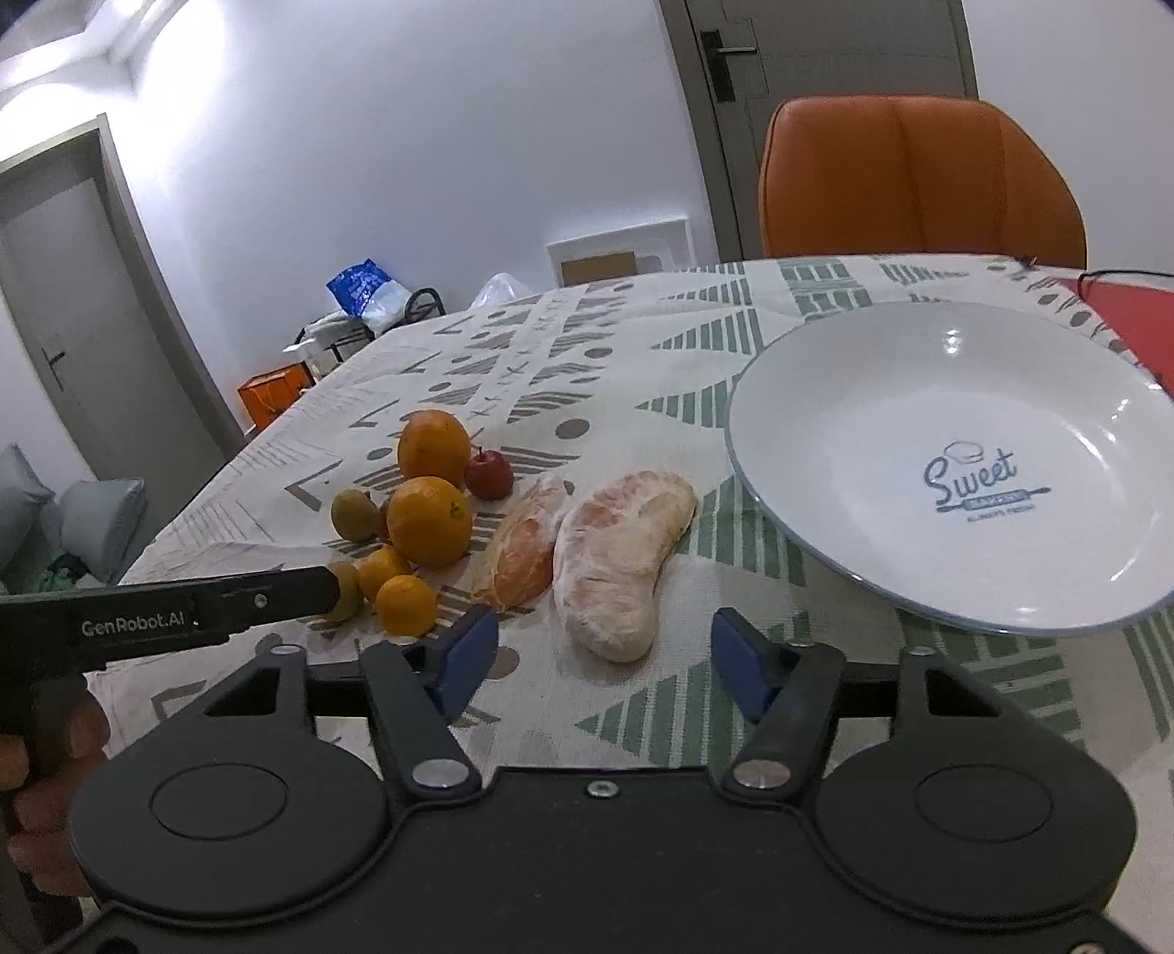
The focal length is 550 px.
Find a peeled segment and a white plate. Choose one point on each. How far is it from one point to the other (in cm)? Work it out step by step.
Peeled segment: at (613, 544), depth ≈ 20.1 cm
White plate: at (976, 461), depth ≈ 19.4 cm
Gap in the image plane ≈ 15.8 cm
Depth gap = 20.1 - 19.4 = 0.7 cm
Distance = √(gap in the image plane² + depth gap²) = √(15.8² + 0.7²) = 15.8 cm
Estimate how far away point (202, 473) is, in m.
2.302
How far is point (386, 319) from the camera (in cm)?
176.9
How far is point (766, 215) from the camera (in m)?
0.573
